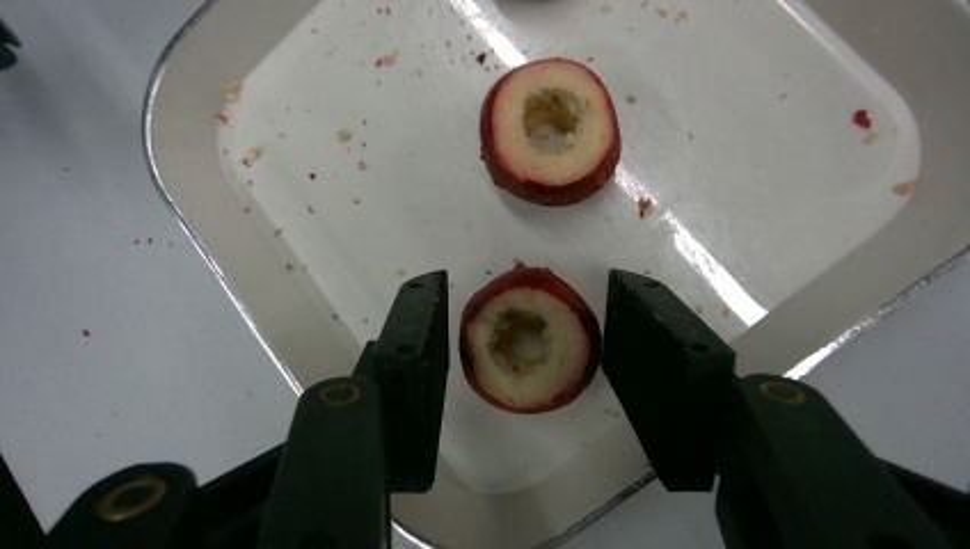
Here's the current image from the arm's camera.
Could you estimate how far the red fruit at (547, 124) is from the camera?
That's 10.4 cm.

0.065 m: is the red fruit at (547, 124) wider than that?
No

